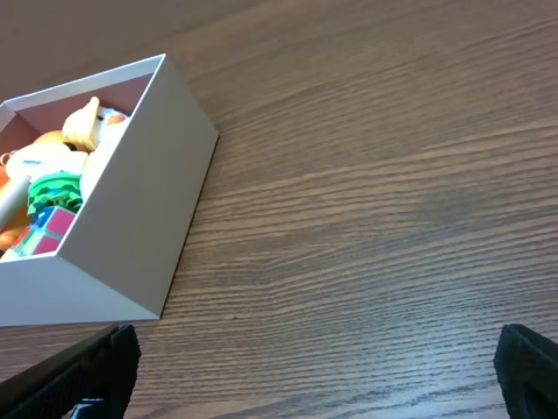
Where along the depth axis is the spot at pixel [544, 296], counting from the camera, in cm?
18.6cm.
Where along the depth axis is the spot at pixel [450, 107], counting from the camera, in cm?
29.1cm.
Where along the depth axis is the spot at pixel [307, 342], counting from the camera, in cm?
22.2cm.
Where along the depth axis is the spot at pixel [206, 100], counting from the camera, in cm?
43.7cm.
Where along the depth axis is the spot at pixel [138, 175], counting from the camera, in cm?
26.7cm.
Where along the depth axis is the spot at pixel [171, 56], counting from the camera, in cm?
55.0cm.
